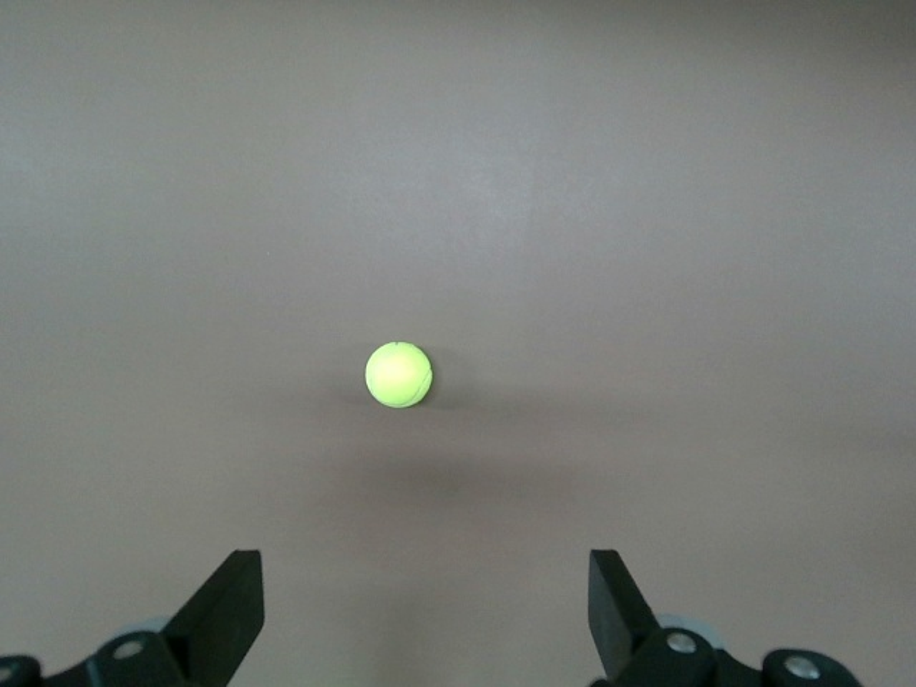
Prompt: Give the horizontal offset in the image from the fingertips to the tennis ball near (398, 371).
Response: 5.2cm left, approximately.

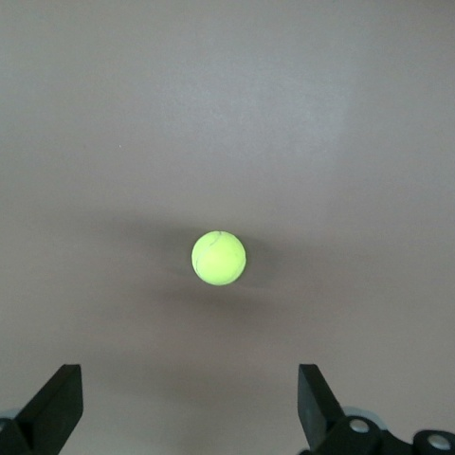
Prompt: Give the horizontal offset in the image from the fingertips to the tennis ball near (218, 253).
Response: 1.5cm right, approximately.

